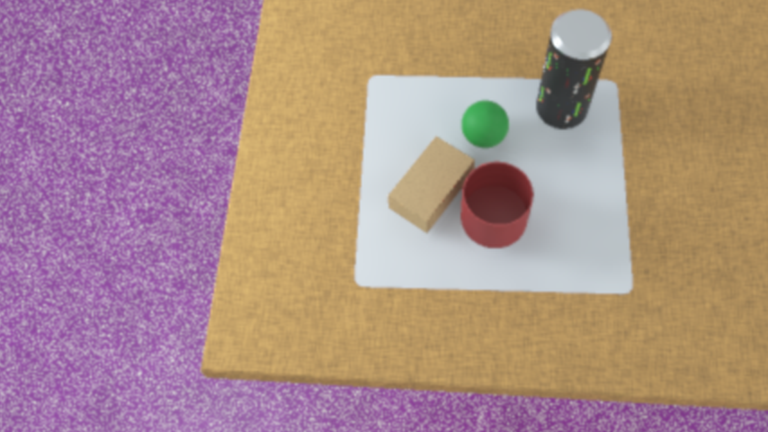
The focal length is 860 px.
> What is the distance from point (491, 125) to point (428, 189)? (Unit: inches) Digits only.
3.4
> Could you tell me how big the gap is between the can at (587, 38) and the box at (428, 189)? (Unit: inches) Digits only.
3.5
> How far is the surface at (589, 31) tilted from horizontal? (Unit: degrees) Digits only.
0
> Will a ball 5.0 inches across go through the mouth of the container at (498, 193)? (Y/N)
N
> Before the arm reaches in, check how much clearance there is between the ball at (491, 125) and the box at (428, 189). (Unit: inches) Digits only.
0.7
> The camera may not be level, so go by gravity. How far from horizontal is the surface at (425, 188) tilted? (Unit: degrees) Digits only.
0
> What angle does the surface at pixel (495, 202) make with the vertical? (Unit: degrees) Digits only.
90
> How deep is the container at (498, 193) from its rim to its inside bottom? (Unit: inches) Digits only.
1.9
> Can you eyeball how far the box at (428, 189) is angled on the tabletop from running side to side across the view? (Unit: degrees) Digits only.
53
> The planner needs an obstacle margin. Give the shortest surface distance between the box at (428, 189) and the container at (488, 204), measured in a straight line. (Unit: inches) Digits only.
0.4
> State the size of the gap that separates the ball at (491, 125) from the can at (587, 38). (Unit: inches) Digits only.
1.4
